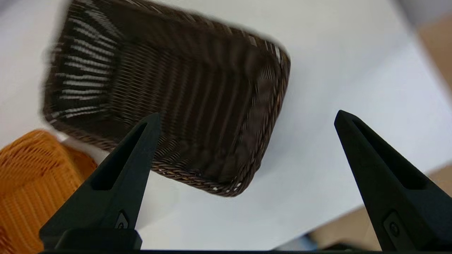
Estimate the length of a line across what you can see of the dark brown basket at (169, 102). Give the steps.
Real size ≈ 33.7 cm
Edge pixels: (52, 48), (273, 127)
Size in pixels = √((273 − 52)² + (127 − 48)²) = 235 px
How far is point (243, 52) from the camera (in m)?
0.325
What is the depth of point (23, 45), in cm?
44.3
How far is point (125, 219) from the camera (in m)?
0.083
